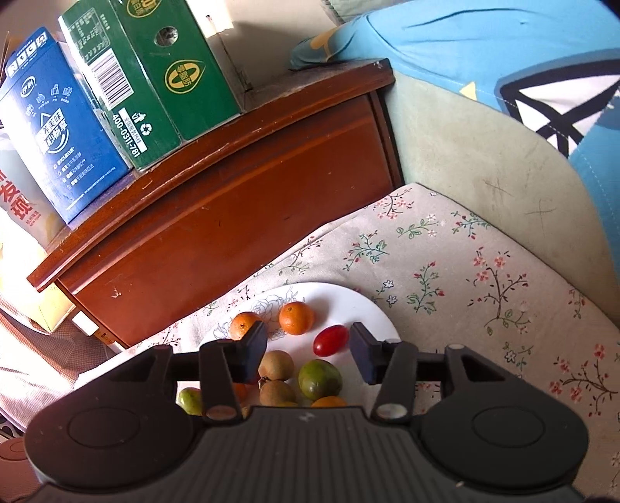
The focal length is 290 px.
d(the surface at (469, 146), the red cherry tomato near (329, 339)): 8.0 in
the surface at (160, 238) or the plate near (362, 305) farther away: the surface at (160, 238)
the surface at (160, 238) to the plate near (362, 305) dist: 8.5 in
real distance the surface at (348, 399) to the surface at (350, 140): 10.1 in
excess range of the surface at (213, 41) relative to the surface at (469, 146): 10.1 in
less depth (the surface at (285, 447) vs the surface at (348, 399)): the surface at (285, 447)
